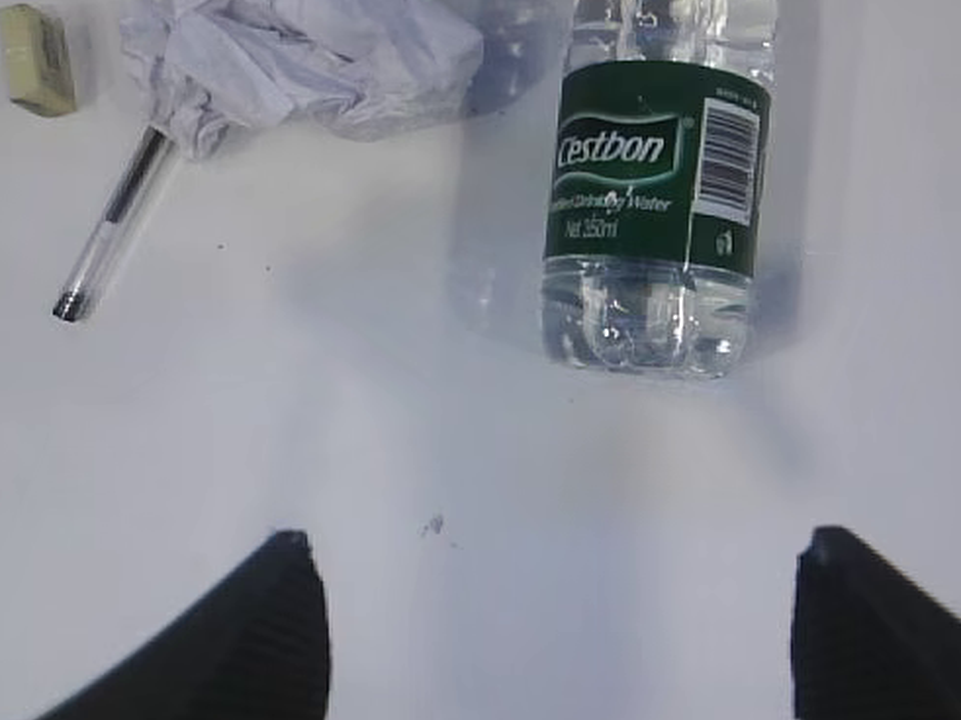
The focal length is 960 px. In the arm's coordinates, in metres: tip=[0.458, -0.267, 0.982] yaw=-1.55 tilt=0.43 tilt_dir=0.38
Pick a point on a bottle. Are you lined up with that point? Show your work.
Bottle: pixel (668, 81)
Going straight down, the gripper lands at: (636, 419)
Offset right in the picture ≈ 0.012 m
Offset up in the picture ≈ 0.096 m
Picture right, in the arm's axes = (cos(yaw), sin(yaw)) = (cos(-1.55), sin(-1.55)) = (0.021, -1.000)
Picture up, in the arm's axes = (-sin(yaw), cos(yaw)) = (1.000, 0.021)
Move = offset right * picture right + offset up * picture up = 0.012 * (0.021, -1.000) + 0.096 * (1.000, 0.021) = (0.096, -0.010) m
New position = tip + move = (0.458, -0.267) + (0.096, -0.010) = (0.554, -0.277) m
Distance to move = sqrt(0.096^2 + (-0.010)^2) = 0.097 m
Lined up (within 0.02 m)? 0.097 >= 0.02, so no
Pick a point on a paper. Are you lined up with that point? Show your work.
Paper: pixel (280, 22)
Going straight down, the gripper lands at: (636, 419)
Offset right in the picture ≈ -0.107 m
Offset up in the picture ≈ 0.123 m
Picture right, in the arm's axes = (cos(yaw), sin(yaw)) = (cos(-1.55), sin(-1.55)) = (0.021, -1.000)
Picture up, in the arm's axes = (-sin(yaw), cos(yaw)) = (1.000, 0.021)
Move = offset right * picture right + offset up * picture up = -0.107 * (0.021, -1.000) + 0.123 * (1.000, 0.021) = (0.121, 0.110) m
New position = tip + move = (0.458, -0.267) + (0.121, 0.110) = (0.579, -0.157) m
Distance to move = sqrt(0.121^2 + 0.110^2) = 0.164 m
Lined up (within 0.02 m)? 0.164 >= 0.02, so no
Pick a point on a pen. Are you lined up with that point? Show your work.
Pen: pixel (81, 294)
Going straight down, the gripper lands at: (636, 419)
Offset right in the picture ≈ -0.193 m
Offset up in the picture ≈ 0.042 m
Picture right, in the arm's axes = (cos(yaw), sin(yaw)) = (cos(-1.55), sin(-1.55)) = (0.021, -1.000)
Picture up, in the arm's axes = (-sin(yaw), cos(yaw)) = (1.000, 0.021)
Move = offset right * picture right + offset up * picture up = -0.193 * (0.021, -1.000) + 0.042 * (1.000, 0.021) = (0.038, 0.194) m
New position = tip + move = (0.458, -0.267) + (0.038, 0.194) = (0.496, -0.073) m
Distance to move = sqrt(0.038^2 + 0.194^2) = 0.198 m
Lined up (within 0.02 m)? 0.198 >= 0.02, so no
